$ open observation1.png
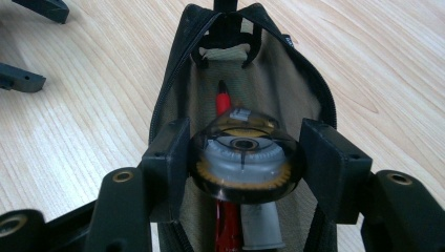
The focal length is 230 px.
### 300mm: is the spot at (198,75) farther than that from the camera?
no

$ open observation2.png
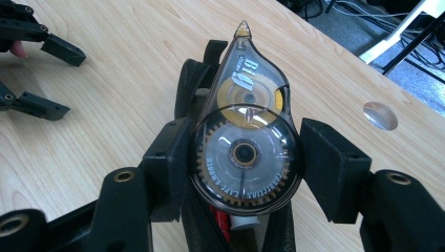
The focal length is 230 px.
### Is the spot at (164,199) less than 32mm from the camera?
no

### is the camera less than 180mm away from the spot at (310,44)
no

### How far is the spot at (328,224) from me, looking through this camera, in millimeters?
225mm

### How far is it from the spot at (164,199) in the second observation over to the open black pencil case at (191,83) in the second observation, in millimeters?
143mm

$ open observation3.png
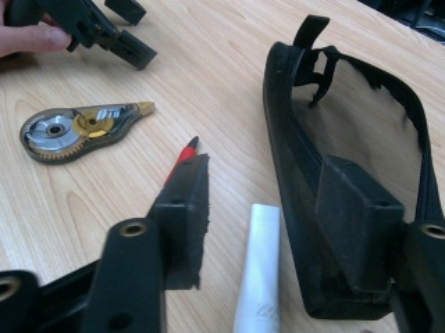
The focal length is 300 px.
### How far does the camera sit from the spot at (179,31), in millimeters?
360mm

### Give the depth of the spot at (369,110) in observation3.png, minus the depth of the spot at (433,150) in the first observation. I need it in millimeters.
109mm

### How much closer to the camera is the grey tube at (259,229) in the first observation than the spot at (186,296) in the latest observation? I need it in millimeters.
38mm

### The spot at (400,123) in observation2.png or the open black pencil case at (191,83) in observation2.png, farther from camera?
the spot at (400,123) in observation2.png

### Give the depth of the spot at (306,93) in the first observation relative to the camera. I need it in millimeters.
124mm

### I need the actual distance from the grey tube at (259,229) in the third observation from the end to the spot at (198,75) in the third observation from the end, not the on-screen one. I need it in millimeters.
136mm

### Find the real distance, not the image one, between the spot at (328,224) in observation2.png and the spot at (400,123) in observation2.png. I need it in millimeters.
197mm

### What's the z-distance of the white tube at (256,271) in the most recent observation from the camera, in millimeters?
176mm

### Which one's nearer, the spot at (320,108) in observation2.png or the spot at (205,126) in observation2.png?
the spot at (205,126) in observation2.png

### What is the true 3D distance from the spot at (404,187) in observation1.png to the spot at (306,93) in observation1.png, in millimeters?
71mm

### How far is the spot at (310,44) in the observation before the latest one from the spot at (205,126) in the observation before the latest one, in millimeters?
356mm

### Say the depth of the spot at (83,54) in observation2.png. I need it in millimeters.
270mm

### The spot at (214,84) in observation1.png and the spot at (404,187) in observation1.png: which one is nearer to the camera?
the spot at (404,187) in observation1.png

